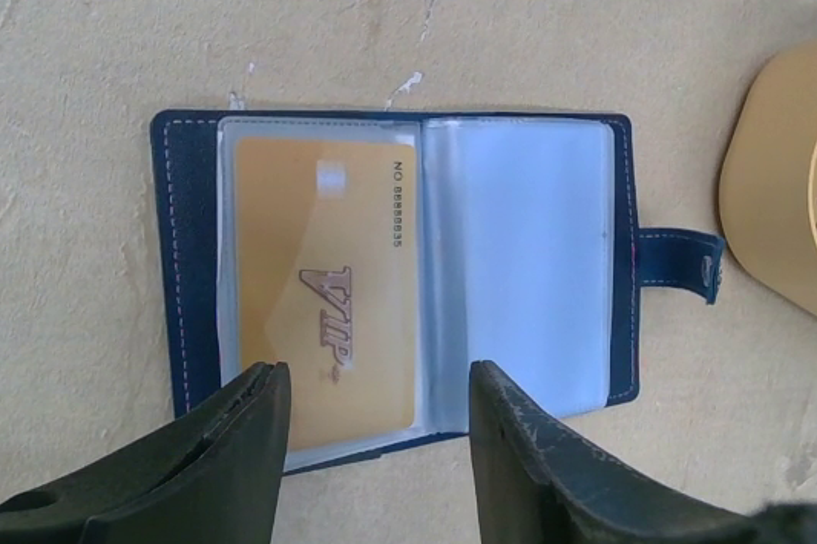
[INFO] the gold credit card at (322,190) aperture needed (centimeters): 5.3
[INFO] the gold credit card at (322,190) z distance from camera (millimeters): 178
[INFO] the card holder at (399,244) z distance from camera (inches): 7.6
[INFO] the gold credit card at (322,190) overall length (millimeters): 85
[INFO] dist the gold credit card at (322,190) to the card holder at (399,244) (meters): 0.028
